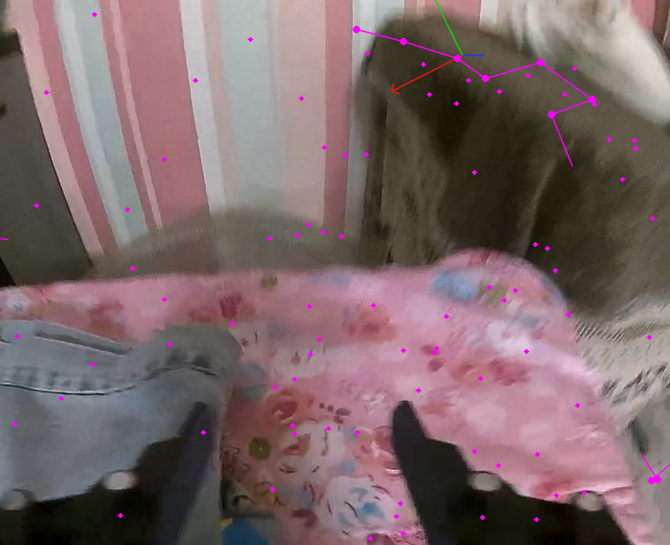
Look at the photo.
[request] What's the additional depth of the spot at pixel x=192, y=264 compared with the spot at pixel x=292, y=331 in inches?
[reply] 16.4 inches
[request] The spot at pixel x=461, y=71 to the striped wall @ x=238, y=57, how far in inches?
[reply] 16.2 inches
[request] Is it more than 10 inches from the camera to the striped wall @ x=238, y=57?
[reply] Yep
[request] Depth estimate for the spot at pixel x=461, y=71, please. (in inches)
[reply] 13.1 inches
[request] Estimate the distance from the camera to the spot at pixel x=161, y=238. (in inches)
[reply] 28.5 inches
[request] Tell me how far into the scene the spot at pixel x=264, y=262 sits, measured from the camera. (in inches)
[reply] 27.1 inches
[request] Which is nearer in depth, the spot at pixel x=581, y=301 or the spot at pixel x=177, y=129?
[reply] The spot at pixel x=581, y=301
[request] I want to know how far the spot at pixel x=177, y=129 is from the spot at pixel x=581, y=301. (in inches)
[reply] 27.2 inches
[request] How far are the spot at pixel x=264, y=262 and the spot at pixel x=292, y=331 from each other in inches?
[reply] 17.4 inches
